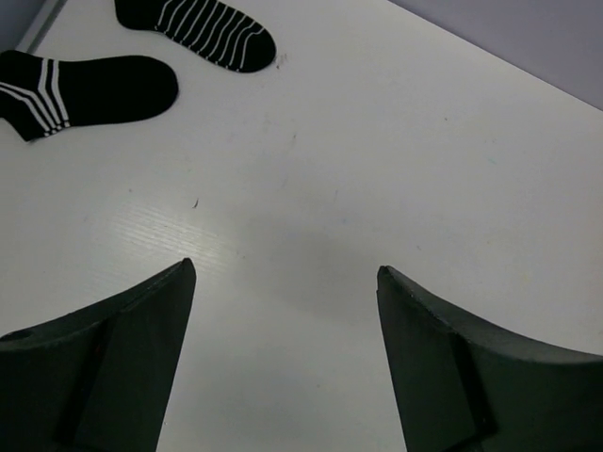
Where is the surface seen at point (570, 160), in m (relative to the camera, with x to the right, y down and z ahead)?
(0.417, -0.105, 0.562)

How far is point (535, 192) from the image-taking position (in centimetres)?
53.3

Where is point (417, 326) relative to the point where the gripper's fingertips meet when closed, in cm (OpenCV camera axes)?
(3.7, 0.8, -5.2)

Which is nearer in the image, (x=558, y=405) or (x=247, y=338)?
(x=558, y=405)

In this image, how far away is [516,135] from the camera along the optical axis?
0.545 m

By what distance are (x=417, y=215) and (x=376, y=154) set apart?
0.311ft

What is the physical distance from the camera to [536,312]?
0.493 metres

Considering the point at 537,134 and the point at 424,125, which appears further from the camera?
the point at 537,134

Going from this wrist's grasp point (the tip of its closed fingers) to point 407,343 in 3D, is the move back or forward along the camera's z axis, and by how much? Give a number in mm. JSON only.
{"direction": "back", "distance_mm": 42}

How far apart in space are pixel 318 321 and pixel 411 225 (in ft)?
0.561

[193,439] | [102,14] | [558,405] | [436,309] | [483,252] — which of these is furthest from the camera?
[483,252]

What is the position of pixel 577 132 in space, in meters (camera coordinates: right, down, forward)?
(0.439, -0.152, 0.578)

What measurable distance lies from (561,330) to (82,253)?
0.602 metres

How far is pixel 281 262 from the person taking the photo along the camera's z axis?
421 mm

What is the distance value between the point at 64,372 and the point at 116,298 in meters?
0.035

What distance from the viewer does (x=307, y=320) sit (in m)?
0.415

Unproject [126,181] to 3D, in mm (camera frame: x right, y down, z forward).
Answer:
(-187, -51, 396)

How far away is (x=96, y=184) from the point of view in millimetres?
388

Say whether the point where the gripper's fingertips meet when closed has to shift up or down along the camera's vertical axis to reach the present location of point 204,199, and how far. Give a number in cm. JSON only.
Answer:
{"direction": "up", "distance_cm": 5.0}

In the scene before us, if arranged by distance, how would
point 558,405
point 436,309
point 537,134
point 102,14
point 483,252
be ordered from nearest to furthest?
point 558,405 < point 436,309 < point 102,14 < point 483,252 < point 537,134

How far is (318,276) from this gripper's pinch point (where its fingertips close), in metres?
0.283

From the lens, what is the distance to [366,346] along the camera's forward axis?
426 millimetres

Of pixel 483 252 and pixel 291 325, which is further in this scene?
pixel 483 252

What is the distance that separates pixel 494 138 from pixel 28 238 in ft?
1.952

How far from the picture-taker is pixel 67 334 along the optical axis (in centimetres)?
7.5

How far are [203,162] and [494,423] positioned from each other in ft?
1.315

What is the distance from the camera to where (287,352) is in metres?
0.403
